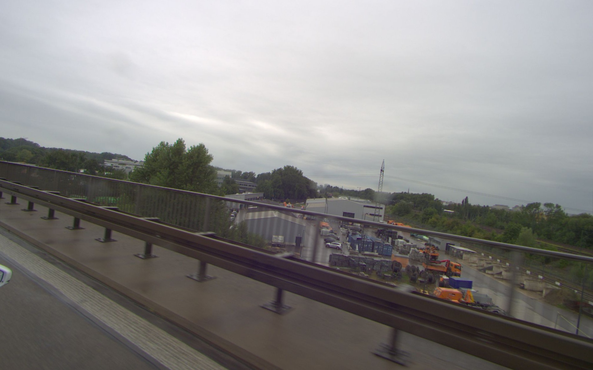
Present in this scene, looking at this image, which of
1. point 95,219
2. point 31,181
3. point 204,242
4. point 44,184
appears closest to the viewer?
point 95,219

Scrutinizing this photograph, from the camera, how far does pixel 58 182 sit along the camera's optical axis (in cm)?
918

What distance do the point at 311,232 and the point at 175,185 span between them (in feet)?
110

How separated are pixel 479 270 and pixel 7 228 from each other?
3469 inches

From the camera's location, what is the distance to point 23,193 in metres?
7.24

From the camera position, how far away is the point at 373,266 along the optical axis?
6224cm

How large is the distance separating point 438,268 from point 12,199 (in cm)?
6769

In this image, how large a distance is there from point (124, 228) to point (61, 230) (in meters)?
2.59

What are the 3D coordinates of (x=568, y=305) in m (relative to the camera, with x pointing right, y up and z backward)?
(47.04, -18.80, -53.00)

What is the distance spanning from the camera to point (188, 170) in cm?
3463

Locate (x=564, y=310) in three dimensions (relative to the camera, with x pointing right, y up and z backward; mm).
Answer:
(44928, -19118, -51378)

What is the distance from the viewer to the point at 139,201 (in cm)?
676

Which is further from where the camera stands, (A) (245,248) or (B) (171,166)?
(A) (245,248)

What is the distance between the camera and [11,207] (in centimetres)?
808

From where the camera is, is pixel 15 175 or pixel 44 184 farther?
pixel 15 175

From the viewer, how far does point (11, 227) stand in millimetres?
6035

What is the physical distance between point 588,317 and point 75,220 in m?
69.7

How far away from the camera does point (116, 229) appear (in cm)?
472

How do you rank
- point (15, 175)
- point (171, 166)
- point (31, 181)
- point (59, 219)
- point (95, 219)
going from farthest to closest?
point (171, 166)
point (15, 175)
point (31, 181)
point (59, 219)
point (95, 219)

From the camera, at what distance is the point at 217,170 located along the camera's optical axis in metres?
36.5

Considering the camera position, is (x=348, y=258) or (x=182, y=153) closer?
(x=182, y=153)

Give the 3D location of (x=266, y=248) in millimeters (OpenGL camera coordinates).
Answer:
(-6351, -10693, -61471)

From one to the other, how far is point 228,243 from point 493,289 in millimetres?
52485
